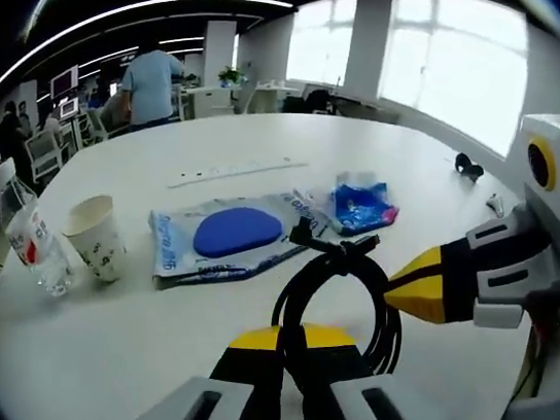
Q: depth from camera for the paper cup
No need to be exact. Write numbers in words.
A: one hundred fifty-four millimetres
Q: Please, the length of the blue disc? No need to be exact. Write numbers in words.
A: one hundred eight millimetres
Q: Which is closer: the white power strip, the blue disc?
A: the blue disc
